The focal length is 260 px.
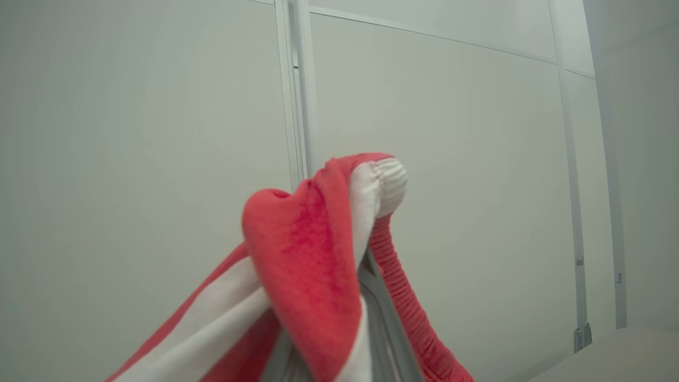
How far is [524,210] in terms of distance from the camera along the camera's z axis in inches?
32.10

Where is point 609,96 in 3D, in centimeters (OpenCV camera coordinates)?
(100.9, -43.5, 92.2)

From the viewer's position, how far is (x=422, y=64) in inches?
27.48

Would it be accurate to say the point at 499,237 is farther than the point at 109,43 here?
Yes

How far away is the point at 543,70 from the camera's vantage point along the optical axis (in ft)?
2.800

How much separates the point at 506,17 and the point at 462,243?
743 millimetres

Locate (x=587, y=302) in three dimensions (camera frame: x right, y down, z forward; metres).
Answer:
(0.914, 0.330, 0.924)

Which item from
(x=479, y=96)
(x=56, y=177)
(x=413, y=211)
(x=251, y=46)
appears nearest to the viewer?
(x=56, y=177)

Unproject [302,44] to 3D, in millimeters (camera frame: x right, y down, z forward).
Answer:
(-85, -384, 588)

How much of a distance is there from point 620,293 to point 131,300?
5.080 ft

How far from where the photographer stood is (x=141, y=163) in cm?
47.8

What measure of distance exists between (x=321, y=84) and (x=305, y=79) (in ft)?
0.125

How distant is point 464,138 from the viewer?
742 millimetres

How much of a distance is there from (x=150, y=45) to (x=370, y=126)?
1.577ft

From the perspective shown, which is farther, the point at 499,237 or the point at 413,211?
the point at 499,237

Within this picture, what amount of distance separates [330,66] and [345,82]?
0.162 feet

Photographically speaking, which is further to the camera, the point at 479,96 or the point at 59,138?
the point at 479,96

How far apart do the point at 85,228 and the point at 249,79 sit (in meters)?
0.417

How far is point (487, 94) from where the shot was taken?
77.0 centimetres

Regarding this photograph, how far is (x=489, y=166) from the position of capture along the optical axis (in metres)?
0.769

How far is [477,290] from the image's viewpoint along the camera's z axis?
2.464 ft

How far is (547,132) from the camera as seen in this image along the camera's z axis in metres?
0.854

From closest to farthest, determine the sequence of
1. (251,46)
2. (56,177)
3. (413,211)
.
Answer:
(56,177) → (251,46) → (413,211)
